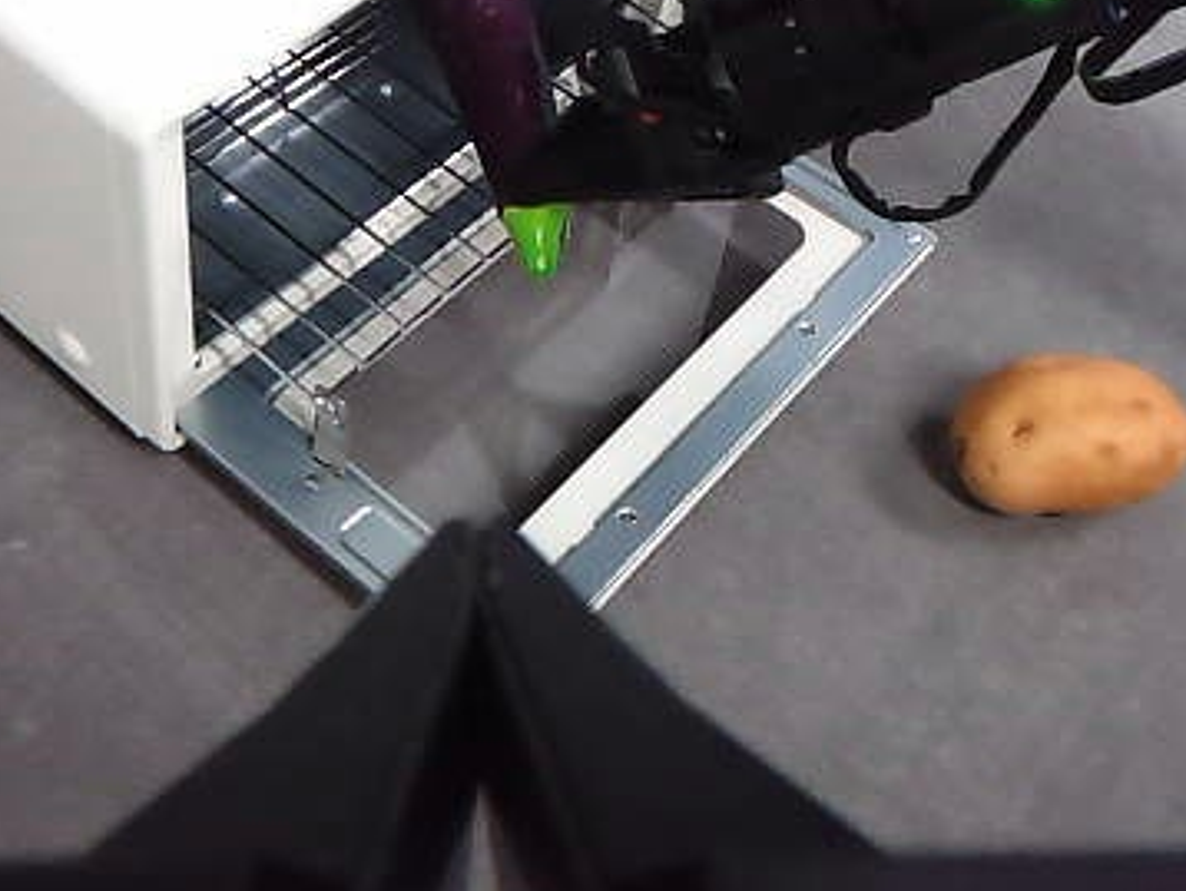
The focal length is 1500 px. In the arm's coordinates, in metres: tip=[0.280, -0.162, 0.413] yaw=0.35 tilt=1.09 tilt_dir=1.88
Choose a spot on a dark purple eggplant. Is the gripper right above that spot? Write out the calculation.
Dark purple eggplant: pixel (485, 44)
Going straight down, the gripper lands: below the image
Offset right in the image ≈ 0.021 m
Offset up in the image ≈ 0.366 m
Image right, in the arm's axes = (cos(yaw), sin(yaw)) = (cos(0.35), sin(0.35)) = (0.939, 0.343)
Image up, in the arm's axes = (-sin(yaw), cos(yaw)) = (-0.343, 0.939)
Move = offset right × image right + offset up × image up = 0.021 × (0.939, 0.343) + 0.366 × (-0.343, 0.939) = (-0.106, 0.351) m
New position = tip + move = (0.280, -0.162) + (-0.106, 0.351) = (0.174, 0.189) m
Distance to move = √((-0.106)² + 0.351²) = 0.367 m
Lined up (within 0.02 m)? 0.367 ≥ 0.02, so no
